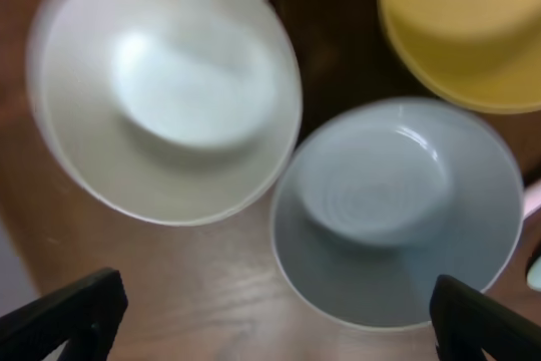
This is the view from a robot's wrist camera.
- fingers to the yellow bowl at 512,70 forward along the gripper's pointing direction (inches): 4.1
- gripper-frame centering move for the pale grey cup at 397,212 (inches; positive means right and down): [+3.0, +1.3]
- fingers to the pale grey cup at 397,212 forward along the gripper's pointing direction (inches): 4.1
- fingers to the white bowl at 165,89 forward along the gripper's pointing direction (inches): 4.8
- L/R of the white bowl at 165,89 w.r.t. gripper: left
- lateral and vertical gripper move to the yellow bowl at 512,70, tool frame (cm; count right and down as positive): [+12.4, -5.3]
